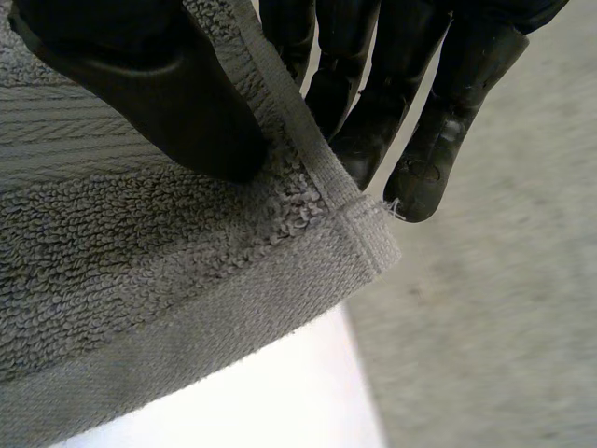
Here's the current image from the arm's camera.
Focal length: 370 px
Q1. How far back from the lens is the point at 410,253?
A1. About 51.1cm.

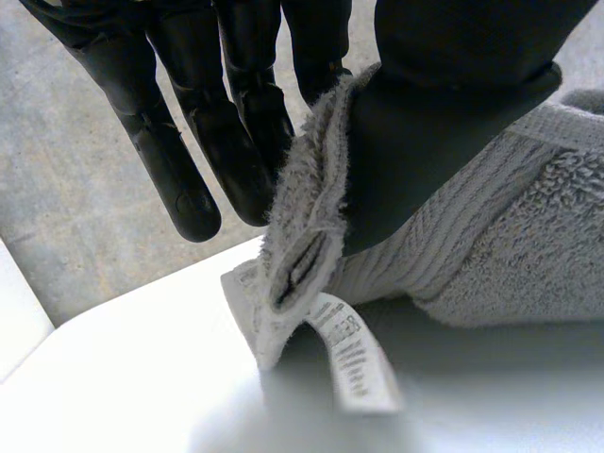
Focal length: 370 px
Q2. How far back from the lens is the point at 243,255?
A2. About 53.3cm.

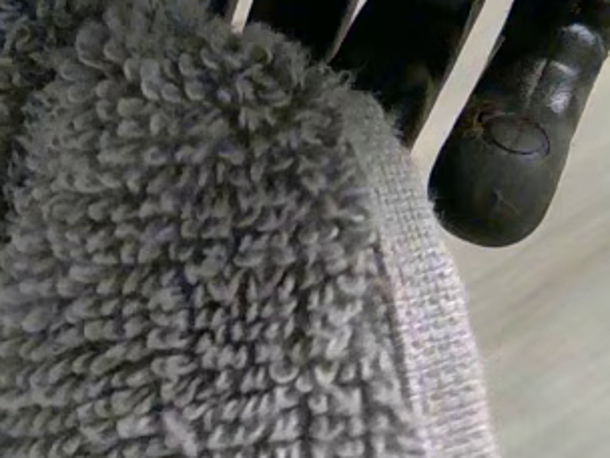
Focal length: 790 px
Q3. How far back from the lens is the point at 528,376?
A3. About 60.4cm.

